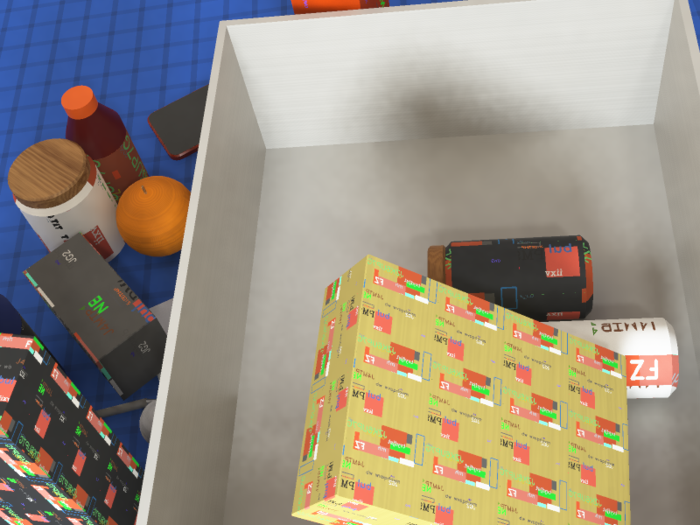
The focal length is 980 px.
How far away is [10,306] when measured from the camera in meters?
0.791

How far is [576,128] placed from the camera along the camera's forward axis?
3.144ft

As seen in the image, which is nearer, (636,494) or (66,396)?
(66,396)

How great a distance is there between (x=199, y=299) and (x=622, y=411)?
12.68 inches

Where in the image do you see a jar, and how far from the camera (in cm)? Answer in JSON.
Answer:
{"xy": [521, 274], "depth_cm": 79.5}

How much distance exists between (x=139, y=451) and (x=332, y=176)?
32.6 cm

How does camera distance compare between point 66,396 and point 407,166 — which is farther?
point 407,166

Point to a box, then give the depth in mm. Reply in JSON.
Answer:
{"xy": [101, 314], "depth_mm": 829}

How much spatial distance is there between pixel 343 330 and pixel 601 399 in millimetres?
196

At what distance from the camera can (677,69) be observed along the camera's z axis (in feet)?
2.698

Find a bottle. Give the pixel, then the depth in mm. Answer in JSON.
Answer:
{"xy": [102, 139], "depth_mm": 906}

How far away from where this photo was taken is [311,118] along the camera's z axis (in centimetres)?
96.2

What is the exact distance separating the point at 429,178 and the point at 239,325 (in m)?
0.239

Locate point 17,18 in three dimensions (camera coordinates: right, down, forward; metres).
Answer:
(-0.404, -0.296, 1.184)

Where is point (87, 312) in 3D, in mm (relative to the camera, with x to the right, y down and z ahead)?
(-224, 43, 832)

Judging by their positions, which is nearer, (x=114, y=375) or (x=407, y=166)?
(x=114, y=375)

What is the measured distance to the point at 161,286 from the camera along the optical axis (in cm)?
92.7

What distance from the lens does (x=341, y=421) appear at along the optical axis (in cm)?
57.6

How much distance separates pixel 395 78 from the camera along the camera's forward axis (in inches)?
35.89

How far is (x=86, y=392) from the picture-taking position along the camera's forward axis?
87.3 cm
